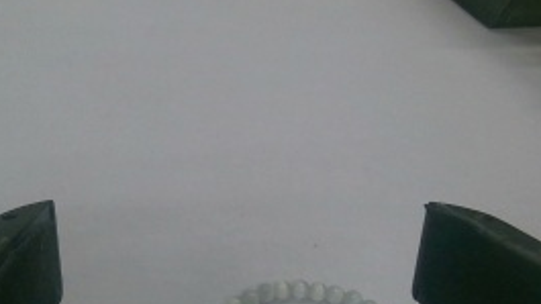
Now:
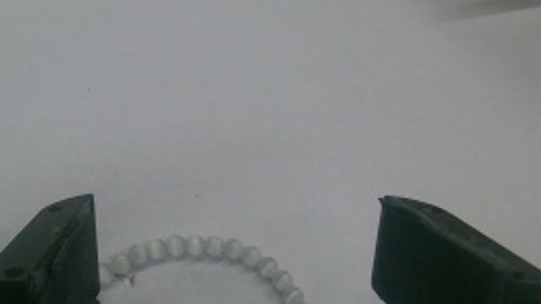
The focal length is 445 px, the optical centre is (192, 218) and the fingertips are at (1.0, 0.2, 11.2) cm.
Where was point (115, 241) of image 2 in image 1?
[244, 278]
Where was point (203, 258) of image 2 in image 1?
out of view
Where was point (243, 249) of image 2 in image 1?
[362, 302]
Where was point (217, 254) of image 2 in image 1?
[337, 302]
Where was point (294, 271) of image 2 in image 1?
out of view
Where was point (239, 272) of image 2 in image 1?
out of view
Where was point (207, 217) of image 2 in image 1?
[327, 267]
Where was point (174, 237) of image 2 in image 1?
[299, 281]
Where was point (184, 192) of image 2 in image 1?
[304, 241]
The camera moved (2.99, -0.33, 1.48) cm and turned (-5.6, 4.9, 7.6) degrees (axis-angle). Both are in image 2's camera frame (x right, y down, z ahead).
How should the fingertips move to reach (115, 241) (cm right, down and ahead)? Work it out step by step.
Match in image 1: (244, 278)
Lens distortion: small
With the camera's turn undone = (244, 278) rotated by (5.6, -4.9, -7.6) degrees = (210, 229)
Shift in x = 210 - 115 = 95 px
Pixels from centre = 210 - 192 = 18 px
Depth = (focal length * move right - pixels from centre * move ahead) / shift = (445 * 2.99 - 18 * 1.48) / 95 = (1330.55 - 26.64) / 95 = 1303.91 / 95 = 13.7 cm
Right of the camera = (x - centre x) * depth / focal length = (115 - 192) * 13.7 / 445 = -2.4 cm
Down from the camera = (y - centre y) * depth / focal length = (241 - 218) * 13.7 / 445 = 0.7 cm
From the fingertips = (right, down, depth) - fingertips = (-2.4, 0.7, 13.7) - (1.0, 0.2, 11.2) = (-3.4, 0.5, 2.5) cm
Would the fingertips close on that exact spot? no
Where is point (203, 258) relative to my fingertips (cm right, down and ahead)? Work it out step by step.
Match in image 1: out of view, so can't triangulate
Depth by eye ~ 13.8 cm
Right of the camera = (x - centre x) * depth / focal length = (203 - 192) * 13.8 / 445 = 0.3 cm
Down from the camera = (y - centre y) * depth / focal length = (258 - 218) * 13.8 / 445 = 1.2 cm
From the fingertips = (right, down, depth) - fingertips = (0.3, 1.2, 13.8) - (1.0, 0.2, 11.2) = (-0.7, 1.0, 2.6) cm
Would the fingertips close on that exact spot? no
